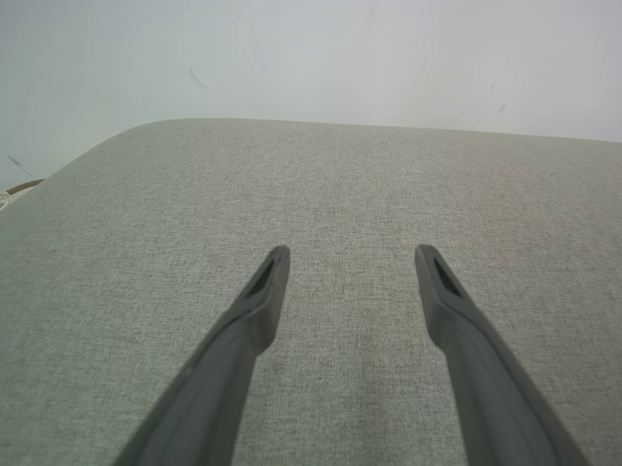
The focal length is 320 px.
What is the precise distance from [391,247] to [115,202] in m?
0.223

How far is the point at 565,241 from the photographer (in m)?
0.208

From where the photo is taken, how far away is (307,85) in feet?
1.760

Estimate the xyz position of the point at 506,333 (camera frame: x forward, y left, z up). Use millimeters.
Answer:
(163, -107, -56)

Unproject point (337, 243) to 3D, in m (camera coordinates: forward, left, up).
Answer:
(0.216, -0.018, -0.007)

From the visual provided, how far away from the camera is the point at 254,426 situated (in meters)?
0.145

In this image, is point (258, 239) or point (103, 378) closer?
point (103, 378)

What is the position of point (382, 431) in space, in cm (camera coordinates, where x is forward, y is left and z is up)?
(13.9, -3.2, -8.9)

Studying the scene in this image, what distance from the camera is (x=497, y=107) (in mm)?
520

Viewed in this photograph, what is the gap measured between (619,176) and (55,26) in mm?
829

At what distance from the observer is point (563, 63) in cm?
46.2

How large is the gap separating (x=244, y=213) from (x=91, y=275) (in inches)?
4.03

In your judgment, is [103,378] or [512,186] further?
[512,186]

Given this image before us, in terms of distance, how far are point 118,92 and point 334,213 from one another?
21.84 inches

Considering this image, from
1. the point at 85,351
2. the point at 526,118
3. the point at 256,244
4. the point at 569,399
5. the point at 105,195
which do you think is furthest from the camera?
the point at 526,118

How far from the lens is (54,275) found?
0.213m

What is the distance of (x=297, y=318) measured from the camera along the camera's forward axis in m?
0.178

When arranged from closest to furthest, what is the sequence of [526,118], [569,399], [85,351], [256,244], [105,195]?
1. [569,399]
2. [85,351]
3. [256,244]
4. [105,195]
5. [526,118]

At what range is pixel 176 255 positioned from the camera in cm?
21.8

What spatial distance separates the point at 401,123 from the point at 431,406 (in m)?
0.512

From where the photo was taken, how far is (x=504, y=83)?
0.493 metres

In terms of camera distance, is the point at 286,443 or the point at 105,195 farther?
the point at 105,195

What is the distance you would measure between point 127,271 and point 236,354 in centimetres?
17.1
